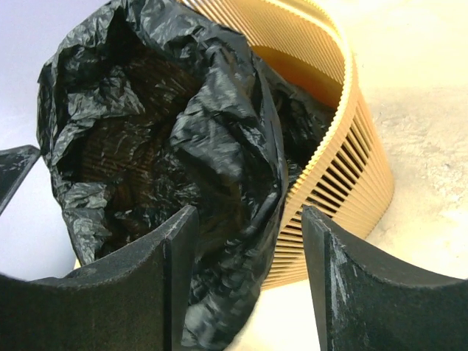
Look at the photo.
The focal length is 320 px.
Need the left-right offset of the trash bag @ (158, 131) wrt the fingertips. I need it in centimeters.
10.0 cm left to line up with the trash bag @ (158, 131).
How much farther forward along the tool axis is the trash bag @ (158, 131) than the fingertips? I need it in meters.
About 0.192 m, forward only.
